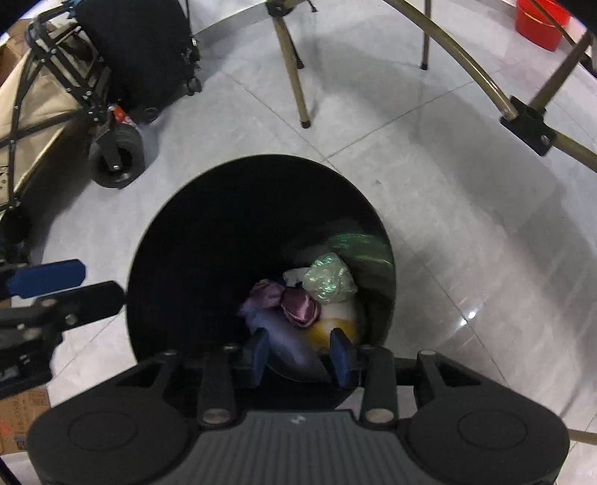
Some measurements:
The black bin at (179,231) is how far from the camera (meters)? 0.252
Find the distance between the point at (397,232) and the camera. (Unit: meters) 0.461
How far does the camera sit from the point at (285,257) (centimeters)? 40.4
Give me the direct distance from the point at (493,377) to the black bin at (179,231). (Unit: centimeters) 49.6
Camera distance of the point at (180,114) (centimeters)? 72.1
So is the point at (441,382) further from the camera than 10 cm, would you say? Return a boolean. False
